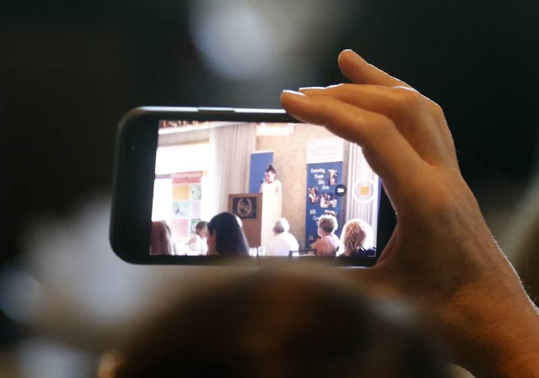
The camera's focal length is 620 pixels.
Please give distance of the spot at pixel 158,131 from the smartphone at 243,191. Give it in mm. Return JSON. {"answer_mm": 49}
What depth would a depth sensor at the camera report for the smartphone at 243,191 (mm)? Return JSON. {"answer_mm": 303}
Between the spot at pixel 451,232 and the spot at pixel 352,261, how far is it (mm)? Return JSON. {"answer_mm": 56}
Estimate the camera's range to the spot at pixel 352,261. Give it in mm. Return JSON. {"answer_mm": 280}
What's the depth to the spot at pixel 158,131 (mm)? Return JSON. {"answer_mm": 292}
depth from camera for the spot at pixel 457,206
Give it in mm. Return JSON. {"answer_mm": 236}
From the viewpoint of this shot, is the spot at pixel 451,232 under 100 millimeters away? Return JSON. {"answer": false}
